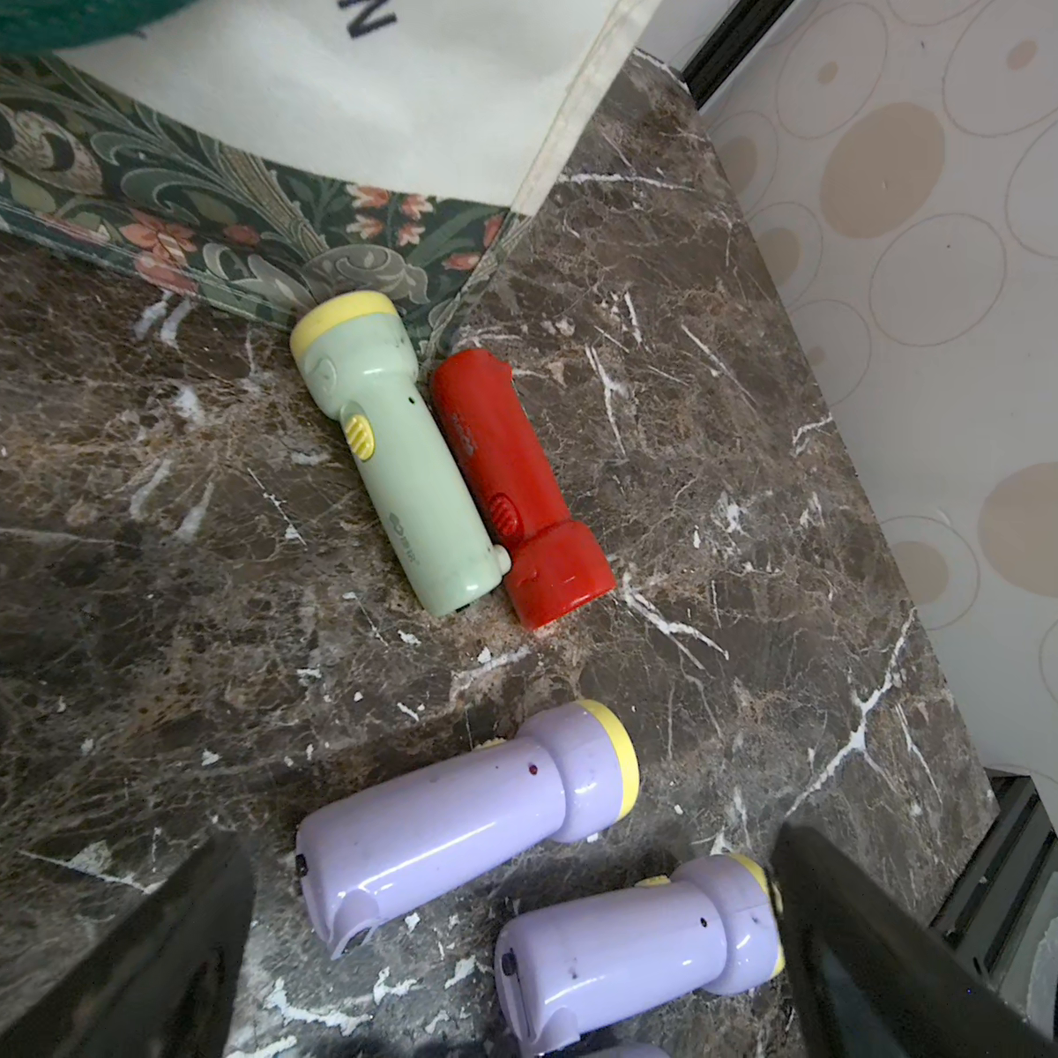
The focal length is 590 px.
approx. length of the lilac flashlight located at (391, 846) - 4.8 inches.
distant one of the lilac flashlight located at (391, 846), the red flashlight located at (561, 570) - The red flashlight.
